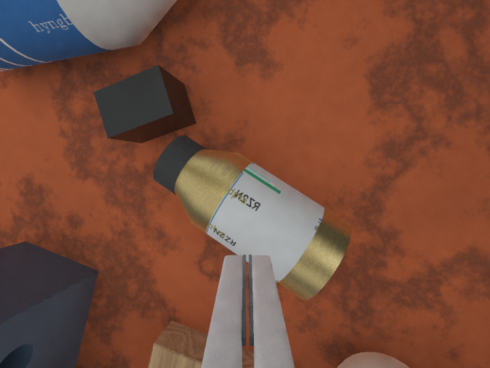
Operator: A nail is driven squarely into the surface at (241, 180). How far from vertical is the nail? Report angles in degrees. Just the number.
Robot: 38
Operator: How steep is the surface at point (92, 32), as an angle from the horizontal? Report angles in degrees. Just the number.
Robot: 72
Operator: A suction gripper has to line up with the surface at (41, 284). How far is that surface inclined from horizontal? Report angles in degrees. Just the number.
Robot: 90
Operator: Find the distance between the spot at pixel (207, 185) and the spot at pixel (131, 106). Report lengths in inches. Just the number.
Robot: 2.4
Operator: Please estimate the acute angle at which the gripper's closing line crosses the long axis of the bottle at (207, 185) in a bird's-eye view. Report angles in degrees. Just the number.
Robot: 32
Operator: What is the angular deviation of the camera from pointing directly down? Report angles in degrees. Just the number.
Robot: 11
